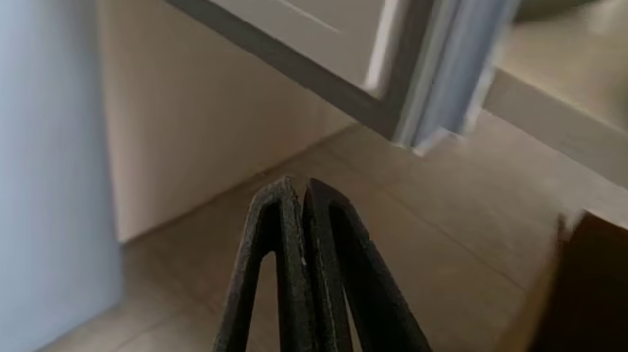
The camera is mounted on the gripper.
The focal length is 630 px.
Taking depth into account, what's the distance between point (x=148, y=46) and point (x=27, y=2), in metres? Round it. Number only.
0.31
What is the distance between the camera and point (x=8, y=251), in metres? Round it. Number only.
1.01
What is the distance between the camera and point (x=390, y=17), in metres? Round it. Number only.
0.49
Estimate how far from the lens point (x=556, y=206) is. I need it in metres. Round it. Number only.
1.82
